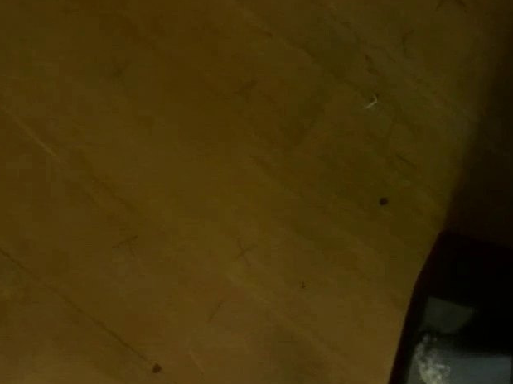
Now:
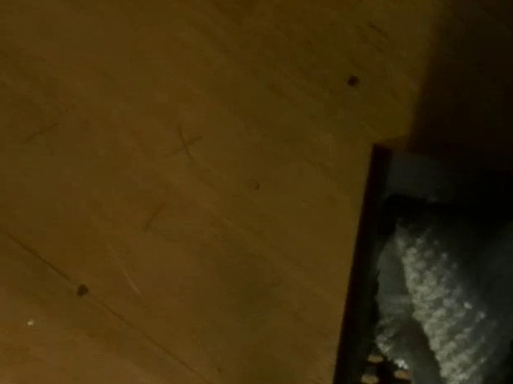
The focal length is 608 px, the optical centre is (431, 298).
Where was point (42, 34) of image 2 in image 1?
[129, 164]
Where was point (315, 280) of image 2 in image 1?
[351, 363]
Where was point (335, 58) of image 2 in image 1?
[368, 183]
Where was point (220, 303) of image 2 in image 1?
[270, 381]
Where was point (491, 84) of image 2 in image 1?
[500, 203]
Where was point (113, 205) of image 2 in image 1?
[183, 300]
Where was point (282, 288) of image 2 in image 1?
[323, 369]
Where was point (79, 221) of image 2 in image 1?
[155, 313]
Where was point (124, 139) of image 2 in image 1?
[194, 247]
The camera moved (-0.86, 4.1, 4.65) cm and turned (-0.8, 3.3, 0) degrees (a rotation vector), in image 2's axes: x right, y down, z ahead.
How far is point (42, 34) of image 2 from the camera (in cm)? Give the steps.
Match in image 1: (129, 164)
Lens distortion: small
Without the rotation = (129, 164) rotated by (0.8, -3.3, 0) degrees = (83, 151)
Disparity in y = 151 − 34 = 117 px
Pixels from centre = 151 − 298 = -147 px
Depth = (focal length × move down − pixels from centre × move ahead) ÷ disparity = (608 × 4.1 − (-147) × 4.65) ÷ 117 = (2492.8 − (-683.55)) ÷ 117 = 3176.35 ÷ 117 = 27.1 cm
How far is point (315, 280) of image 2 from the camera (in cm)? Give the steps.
Match in image 1: (351, 363)
Lens distortion: small
Without the rotation = (351, 363) rotated by (0.8, -3.3, 0) degrees = (315, 355)
Disparity in y = 355 − 280 = 75 px
Pixels from centre = 355 − 298 = 57 px
Depth = (focal length × move down − pixels from centre × move ahead) ÷ disparity = (608 × 4.1 − 57 × 4.65) ÷ 75 = (2492.8 − 265.05) ÷ 75 = 2227.75 ÷ 75 = 29.7 cm
